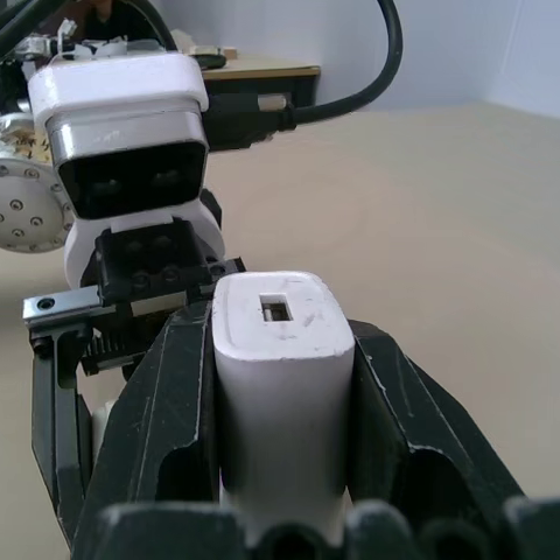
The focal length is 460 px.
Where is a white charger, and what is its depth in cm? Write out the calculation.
Pixel: (281, 331)
Endpoints: (222, 409), (346, 407)
Size in the image = √((346 - 222)² + (409 - 407)²) = 124 px
Physical size ≈ 2.0 cm
Depth = focal length × physical size / size in the image = 460 × 2.0 / 124 = 7.4 cm
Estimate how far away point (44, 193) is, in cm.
21.7
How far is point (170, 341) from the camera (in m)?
0.08
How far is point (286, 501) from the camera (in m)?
0.08
